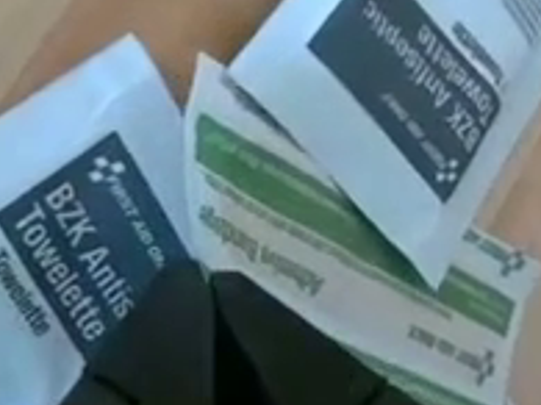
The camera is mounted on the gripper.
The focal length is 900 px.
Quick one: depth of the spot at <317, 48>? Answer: The spot at <317, 48> sits 5.3 in from the camera.
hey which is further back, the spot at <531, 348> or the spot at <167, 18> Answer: Between the spot at <531, 348> and the spot at <167, 18>, the object deeper in the scene is the spot at <531, 348>.
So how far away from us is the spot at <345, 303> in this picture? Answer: Looking through the camera, the spot at <345, 303> is about 5.9 in away.
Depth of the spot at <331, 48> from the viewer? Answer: The spot at <331, 48> sits 5.4 in from the camera.
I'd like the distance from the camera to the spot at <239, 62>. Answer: The range from the camera to the spot at <239, 62> is 5.1 in.
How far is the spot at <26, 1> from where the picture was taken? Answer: The spot at <26, 1> sits 4.3 in from the camera.
